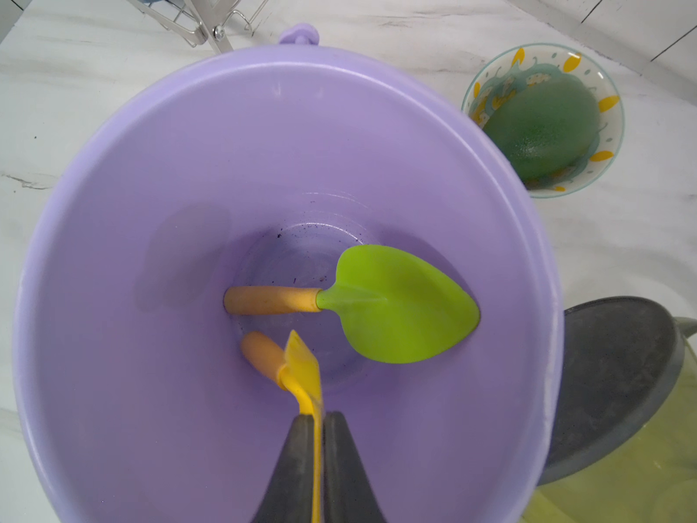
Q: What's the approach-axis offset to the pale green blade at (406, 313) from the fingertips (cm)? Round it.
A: Around 8 cm to go.
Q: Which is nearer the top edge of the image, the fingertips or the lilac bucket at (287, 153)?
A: The lilac bucket at (287, 153) is closer to the top edge than the fingertips.
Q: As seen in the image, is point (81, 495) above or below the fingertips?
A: In the image, point (81, 495) is below the fingertips.
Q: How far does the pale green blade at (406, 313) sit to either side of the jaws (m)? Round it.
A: Roughly 0.05 m to the right for the pale green blade at (406, 313).
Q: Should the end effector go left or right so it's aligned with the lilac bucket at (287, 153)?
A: I'd say left.
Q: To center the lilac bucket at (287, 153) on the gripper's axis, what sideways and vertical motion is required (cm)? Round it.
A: To center the lilac bucket at (287, 153) on the tool axis, the gripper moves 2 cm to the left and 6 cm up.
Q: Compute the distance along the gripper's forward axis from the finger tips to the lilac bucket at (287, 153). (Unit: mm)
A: Something like 115 mm.
